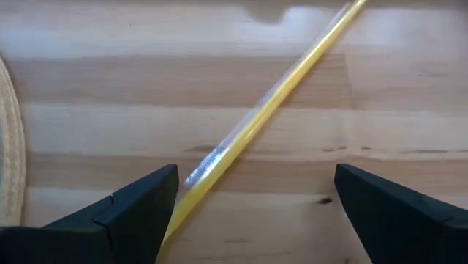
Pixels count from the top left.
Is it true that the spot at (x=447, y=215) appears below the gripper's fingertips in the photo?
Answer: yes
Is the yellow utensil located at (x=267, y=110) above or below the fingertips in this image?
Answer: above
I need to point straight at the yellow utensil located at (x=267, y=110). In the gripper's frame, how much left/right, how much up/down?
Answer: 5 mm to the right, 23 mm up
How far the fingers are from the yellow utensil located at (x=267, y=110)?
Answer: 35 mm
